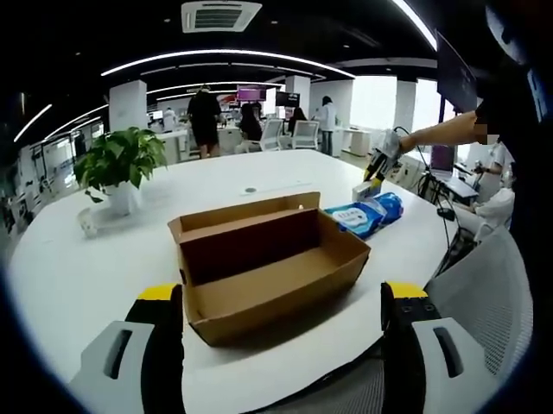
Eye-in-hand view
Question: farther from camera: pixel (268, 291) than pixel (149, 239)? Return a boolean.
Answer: false

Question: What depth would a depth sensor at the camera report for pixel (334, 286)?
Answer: 266 millimetres

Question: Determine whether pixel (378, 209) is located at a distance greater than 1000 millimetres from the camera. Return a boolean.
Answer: false

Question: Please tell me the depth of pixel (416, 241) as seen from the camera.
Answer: 418 millimetres

